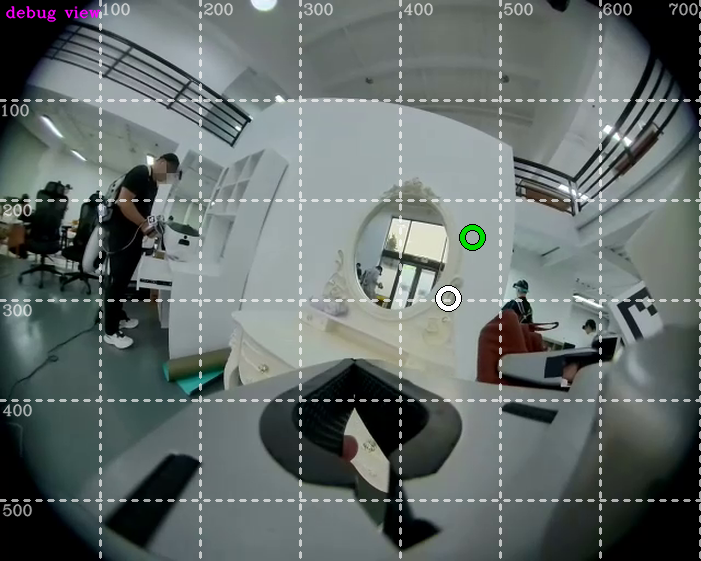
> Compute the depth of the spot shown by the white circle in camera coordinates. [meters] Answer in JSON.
{"value_m": 0.629}
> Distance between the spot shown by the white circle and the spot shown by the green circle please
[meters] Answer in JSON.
{"value_m": 0.299}
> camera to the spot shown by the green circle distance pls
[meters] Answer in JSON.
{"value_m": 0.630}
